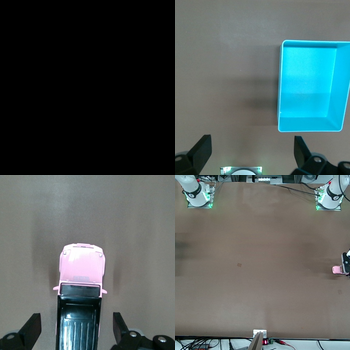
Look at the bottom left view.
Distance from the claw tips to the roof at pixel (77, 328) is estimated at 2.2 centimeters.
